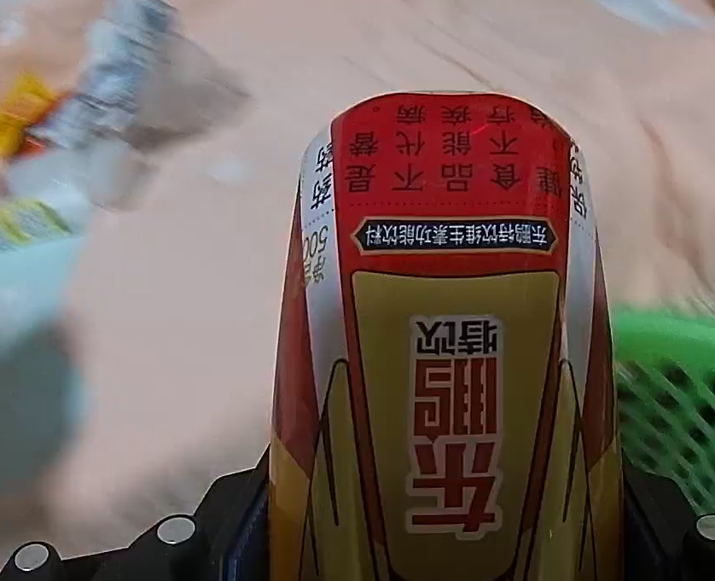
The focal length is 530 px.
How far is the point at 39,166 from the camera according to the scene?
0.317 m

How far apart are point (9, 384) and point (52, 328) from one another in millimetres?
40

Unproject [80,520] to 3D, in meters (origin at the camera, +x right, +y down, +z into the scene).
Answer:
(-0.117, 0.092, 0.178)

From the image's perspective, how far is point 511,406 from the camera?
74mm

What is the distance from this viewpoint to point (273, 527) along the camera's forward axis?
0.081 m

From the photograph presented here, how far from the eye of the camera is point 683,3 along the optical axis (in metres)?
0.320

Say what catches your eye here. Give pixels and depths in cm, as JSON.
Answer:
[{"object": "red-and-gold drink bottle", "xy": [443, 440], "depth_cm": 7.2}]

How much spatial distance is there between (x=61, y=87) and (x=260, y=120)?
1.107ft

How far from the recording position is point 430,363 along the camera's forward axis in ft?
0.255

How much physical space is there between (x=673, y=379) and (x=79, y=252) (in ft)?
1.090

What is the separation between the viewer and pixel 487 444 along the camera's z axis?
0.235 ft

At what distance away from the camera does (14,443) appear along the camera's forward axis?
0.688 feet

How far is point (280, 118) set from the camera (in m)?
0.315

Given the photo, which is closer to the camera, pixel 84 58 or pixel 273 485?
pixel 273 485

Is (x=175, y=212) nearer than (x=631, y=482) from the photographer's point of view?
No

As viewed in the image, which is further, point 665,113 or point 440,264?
point 665,113

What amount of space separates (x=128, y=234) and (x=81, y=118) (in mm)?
81

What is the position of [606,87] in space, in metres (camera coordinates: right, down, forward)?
(0.116, -0.099, 0.217)
